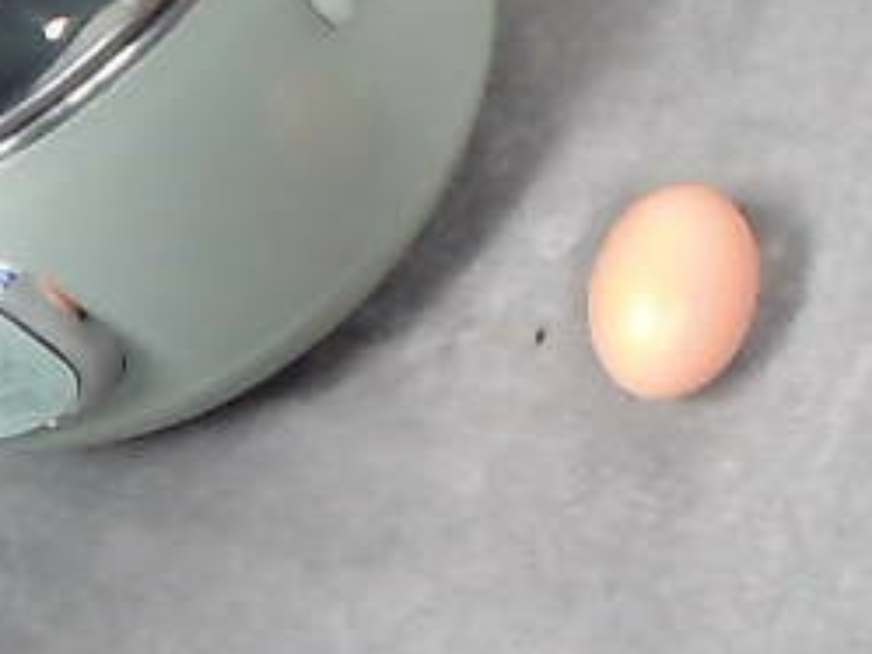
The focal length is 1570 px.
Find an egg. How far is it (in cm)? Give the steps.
Pixel: (674, 292)
Edge pixels: (674, 187), (674, 400)
Span in pixels = 400 − 187 = 213 px
Real span ≈ 5.5 cm
Distance from the camera = focal length × real span / span in pixels = 1570 × 5.5 / 213 = 40.5 cm
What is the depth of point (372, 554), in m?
0.422
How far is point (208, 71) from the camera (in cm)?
35.3
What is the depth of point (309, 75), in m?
0.376
